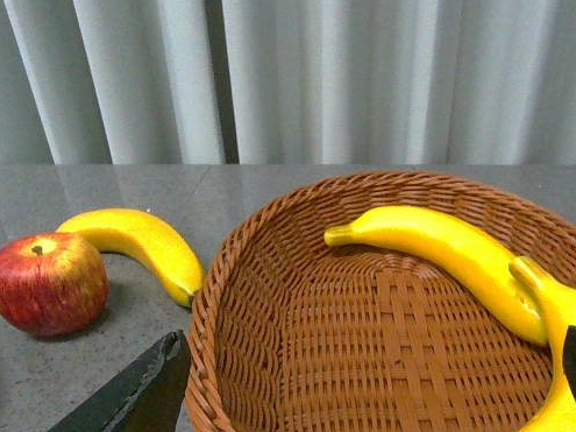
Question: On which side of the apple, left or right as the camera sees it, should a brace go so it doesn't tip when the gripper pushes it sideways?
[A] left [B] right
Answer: [A] left

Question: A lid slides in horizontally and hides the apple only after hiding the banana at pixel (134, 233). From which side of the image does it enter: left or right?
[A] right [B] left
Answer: [A] right

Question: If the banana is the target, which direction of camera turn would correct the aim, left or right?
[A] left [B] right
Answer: [A] left

